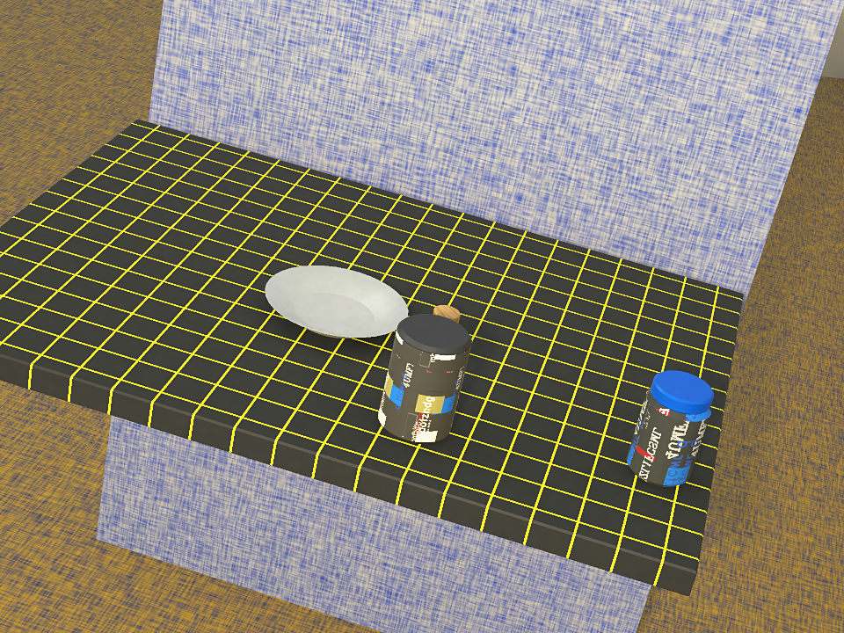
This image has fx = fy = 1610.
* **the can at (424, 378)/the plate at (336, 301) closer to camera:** the can
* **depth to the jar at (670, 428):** 1.57 m
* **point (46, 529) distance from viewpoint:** 2.56 m
